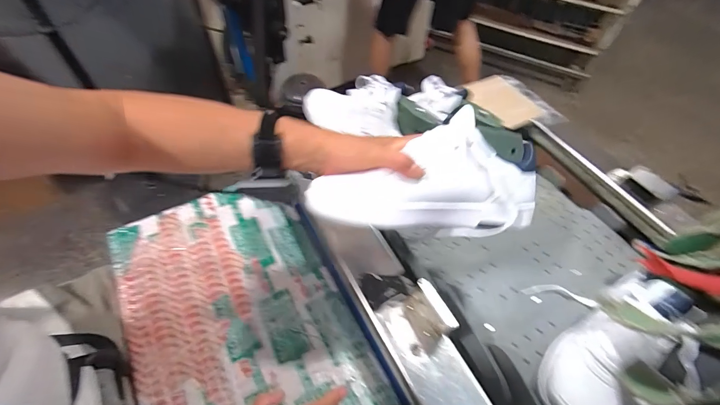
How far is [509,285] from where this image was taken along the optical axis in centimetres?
56.6

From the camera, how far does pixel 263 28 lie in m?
1.148

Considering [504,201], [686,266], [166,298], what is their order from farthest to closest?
[166,298]
[686,266]
[504,201]

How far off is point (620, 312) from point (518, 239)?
0.697 feet

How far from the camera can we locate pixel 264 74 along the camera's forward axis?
131.8cm

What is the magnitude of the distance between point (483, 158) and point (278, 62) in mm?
1084

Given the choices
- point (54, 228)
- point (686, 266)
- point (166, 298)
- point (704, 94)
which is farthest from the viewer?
point (704, 94)

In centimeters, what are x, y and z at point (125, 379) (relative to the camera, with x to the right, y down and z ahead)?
(-32.6, 24.5, 47.3)

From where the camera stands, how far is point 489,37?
6.321 feet

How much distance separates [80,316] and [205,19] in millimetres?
1025

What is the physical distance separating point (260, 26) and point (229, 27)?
10.4cm

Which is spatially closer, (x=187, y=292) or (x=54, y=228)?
(x=187, y=292)

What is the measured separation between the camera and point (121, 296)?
21.64 inches

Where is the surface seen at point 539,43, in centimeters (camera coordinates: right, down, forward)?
(101.3, -89.5, 192.4)

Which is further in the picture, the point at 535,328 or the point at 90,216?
the point at 90,216

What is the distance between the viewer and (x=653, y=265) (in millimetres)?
464

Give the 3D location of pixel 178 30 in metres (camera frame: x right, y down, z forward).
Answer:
(-0.656, -0.619, 1.229)

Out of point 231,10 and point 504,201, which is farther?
point 231,10

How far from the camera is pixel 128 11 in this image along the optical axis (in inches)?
46.02

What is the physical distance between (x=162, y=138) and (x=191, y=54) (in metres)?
1.113

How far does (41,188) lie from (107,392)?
1428mm

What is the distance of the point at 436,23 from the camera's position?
1836 millimetres

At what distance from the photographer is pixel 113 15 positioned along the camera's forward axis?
1170mm
